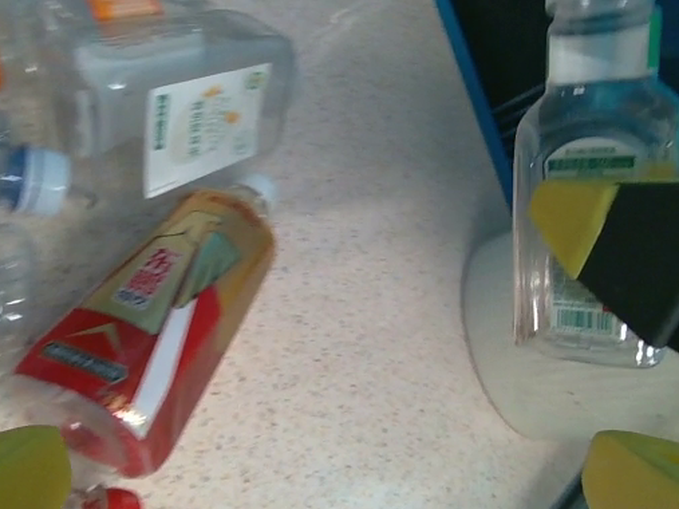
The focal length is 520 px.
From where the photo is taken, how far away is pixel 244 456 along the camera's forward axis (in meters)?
0.304

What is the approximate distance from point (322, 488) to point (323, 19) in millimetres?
412

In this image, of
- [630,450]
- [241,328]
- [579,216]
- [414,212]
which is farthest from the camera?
[414,212]

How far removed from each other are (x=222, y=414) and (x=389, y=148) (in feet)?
1.024

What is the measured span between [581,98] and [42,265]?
10.27 inches

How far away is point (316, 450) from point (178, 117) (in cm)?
22.5

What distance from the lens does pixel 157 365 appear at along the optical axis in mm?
207

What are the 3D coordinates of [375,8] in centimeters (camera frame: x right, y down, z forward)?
(3.9, -27.0, 57.9)

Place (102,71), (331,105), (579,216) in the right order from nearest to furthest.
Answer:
(579,216) → (102,71) → (331,105)

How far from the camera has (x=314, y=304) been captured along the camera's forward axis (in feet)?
1.252

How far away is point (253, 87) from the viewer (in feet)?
0.973

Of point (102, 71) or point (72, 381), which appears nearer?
point (72, 381)

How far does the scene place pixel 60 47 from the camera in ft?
0.801

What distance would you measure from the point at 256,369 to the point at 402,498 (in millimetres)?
156

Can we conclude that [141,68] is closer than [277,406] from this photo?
Yes

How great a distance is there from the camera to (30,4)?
24.2 cm

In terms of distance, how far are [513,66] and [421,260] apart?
370mm

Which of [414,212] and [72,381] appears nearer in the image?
[72,381]

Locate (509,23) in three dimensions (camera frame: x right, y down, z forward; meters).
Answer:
(0.226, -0.307, 0.705)

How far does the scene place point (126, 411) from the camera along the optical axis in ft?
0.633

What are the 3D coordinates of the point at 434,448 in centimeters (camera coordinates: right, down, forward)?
(7.7, 15.8, 42.5)

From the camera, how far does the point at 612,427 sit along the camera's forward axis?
431mm

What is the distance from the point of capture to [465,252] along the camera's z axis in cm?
55.4
